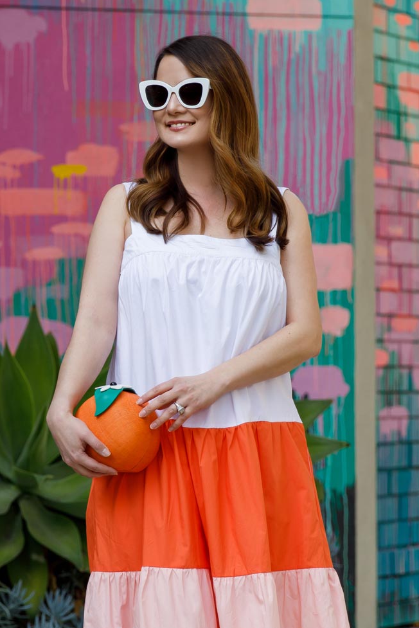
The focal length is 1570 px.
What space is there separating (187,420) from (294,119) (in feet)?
14.4

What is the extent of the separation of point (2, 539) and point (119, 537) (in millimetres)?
2482

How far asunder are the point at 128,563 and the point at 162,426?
320mm

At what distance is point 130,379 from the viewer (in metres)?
3.59

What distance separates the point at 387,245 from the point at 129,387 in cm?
499

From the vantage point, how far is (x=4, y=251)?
23.9 feet

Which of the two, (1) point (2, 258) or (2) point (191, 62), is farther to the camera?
(1) point (2, 258)

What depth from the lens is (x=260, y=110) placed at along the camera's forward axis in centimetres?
765

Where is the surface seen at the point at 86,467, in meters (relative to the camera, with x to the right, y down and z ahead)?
(-0.27, 0.34, 3.44)

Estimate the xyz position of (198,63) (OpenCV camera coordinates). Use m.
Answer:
(-0.03, -0.57, 3.62)

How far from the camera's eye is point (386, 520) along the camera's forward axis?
8.30 m

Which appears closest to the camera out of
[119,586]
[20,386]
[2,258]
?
[119,586]

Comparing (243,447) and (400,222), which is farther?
(400,222)

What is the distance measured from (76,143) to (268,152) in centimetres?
94

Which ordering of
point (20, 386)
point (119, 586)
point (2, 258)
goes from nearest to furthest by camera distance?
point (119, 586)
point (20, 386)
point (2, 258)

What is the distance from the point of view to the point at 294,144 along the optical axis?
772 cm

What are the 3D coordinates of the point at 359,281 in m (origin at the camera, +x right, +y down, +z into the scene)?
(0.75, -0.16, 7.90)

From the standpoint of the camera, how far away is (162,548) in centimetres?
343

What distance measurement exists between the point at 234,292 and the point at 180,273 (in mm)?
130

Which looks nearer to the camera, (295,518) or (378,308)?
(295,518)

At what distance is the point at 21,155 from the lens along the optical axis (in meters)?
7.37

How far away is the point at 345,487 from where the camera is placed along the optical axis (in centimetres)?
777

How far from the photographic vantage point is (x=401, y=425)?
843 cm
